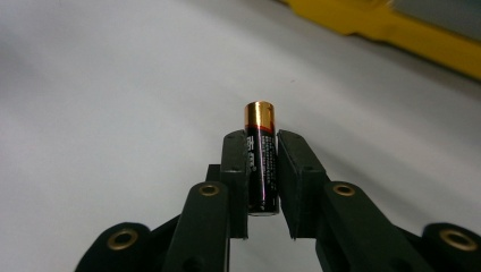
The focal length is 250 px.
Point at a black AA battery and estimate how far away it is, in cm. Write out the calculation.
Pixel: (259, 110)
Opposite edges: (259, 101), (264, 214)
Span in pixels = √((264 − 259)² + (214 − 101)²) = 113 px
True span ≈ 4.1 cm
Distance = focal length × true span / span in pixels = 250 × 4.1 / 113 = 9.1 cm
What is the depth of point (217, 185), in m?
0.070
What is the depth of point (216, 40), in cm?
20.8
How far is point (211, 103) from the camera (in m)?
0.175
